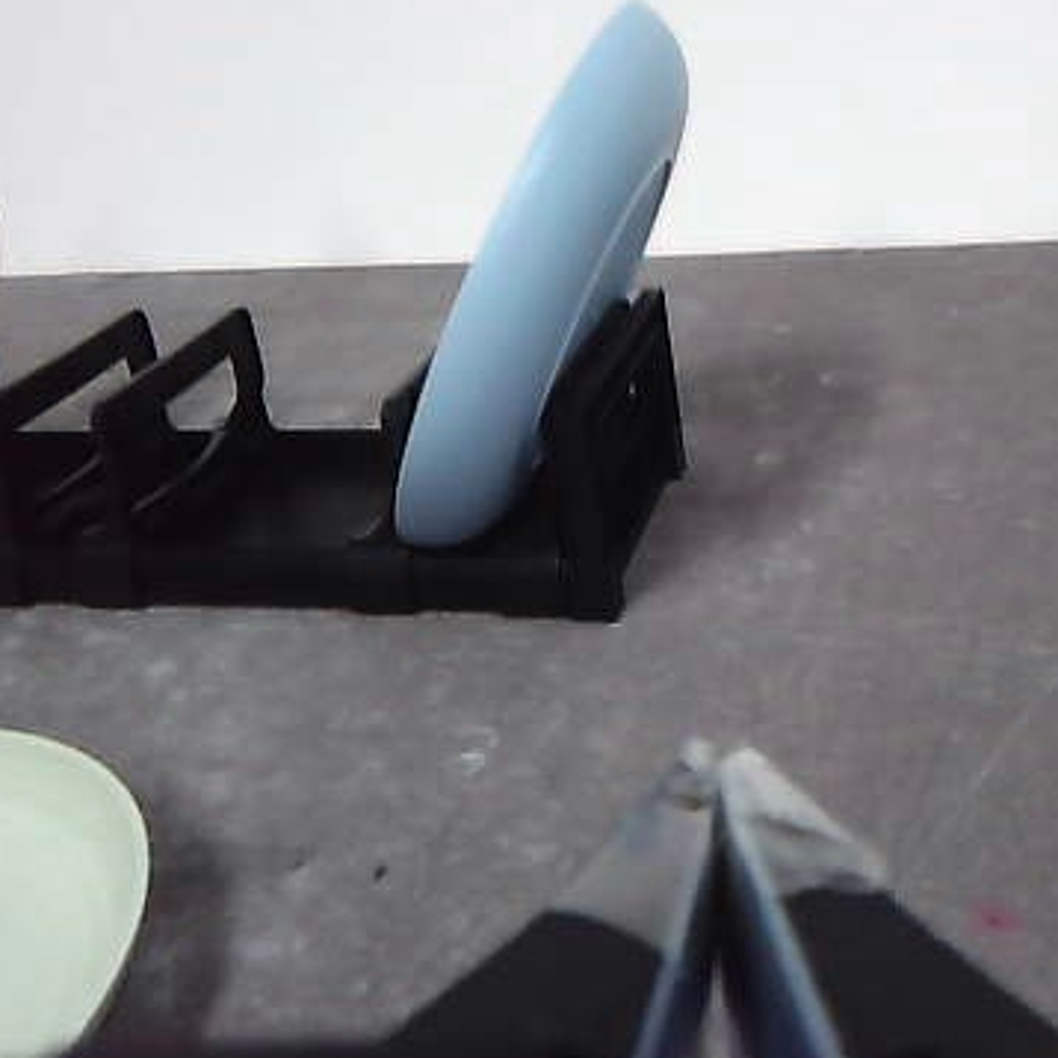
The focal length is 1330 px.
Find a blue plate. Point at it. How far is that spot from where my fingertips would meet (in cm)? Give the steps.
Where the fingertips would meet: pixel (720, 787), depth ≈ 13.4 cm
Blue plate: pixel (562, 252), depth ≈ 37.8 cm
Ahead = object depth - fingertip depth = 37.8 - 13.4 = 24.4 cm
Right of the fingertips ≈ -4.5 cm
Down from the fingertips ≈ -10.5 cm
Distance = sqrt(ahead^2 + right^2 + down^2) = sqrt(24.4^2 + (-4.5)^2 + (-10.5)^2) = 26.9 cm
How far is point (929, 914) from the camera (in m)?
0.32
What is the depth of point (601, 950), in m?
0.09
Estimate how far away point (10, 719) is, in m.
0.43
